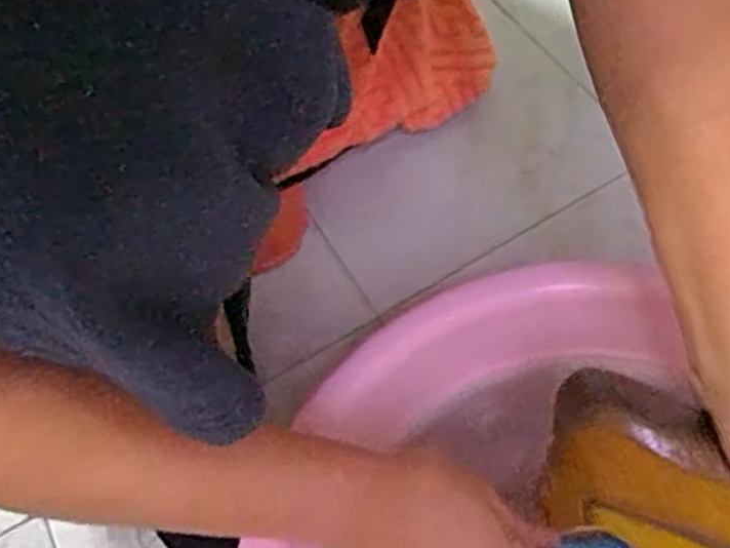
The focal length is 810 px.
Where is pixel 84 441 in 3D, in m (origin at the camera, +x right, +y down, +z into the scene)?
(-0.116, 0.069, 0.349)

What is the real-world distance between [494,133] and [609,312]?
12.05 inches

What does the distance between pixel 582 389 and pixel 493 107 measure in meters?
0.42

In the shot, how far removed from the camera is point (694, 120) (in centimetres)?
33.8

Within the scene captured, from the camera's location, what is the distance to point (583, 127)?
75.3 centimetres

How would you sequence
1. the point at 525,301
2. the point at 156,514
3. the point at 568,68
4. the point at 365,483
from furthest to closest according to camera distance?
1. the point at 568,68
2. the point at 525,301
3. the point at 365,483
4. the point at 156,514

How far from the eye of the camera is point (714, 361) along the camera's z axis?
0.38 m

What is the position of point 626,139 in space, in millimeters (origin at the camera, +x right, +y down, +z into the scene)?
(125, -64, 373)

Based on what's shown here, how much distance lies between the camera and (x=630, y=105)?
359mm

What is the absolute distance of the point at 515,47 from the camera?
2.730 feet

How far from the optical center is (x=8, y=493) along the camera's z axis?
0.35m

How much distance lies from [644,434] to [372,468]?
5.59 inches

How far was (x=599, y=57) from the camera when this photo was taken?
36.3 centimetres

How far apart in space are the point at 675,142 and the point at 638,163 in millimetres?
27

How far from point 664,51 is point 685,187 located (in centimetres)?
6.2

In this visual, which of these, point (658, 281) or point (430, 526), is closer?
point (430, 526)

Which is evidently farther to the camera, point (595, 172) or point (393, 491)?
point (595, 172)

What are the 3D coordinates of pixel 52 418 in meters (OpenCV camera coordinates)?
(-0.127, 0.059, 0.345)

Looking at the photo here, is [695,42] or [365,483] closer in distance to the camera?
[695,42]

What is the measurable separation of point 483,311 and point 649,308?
0.11 metres

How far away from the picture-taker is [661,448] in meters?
0.41

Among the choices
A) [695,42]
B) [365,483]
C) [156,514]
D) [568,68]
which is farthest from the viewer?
[568,68]

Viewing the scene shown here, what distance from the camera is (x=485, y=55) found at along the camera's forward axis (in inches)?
28.91
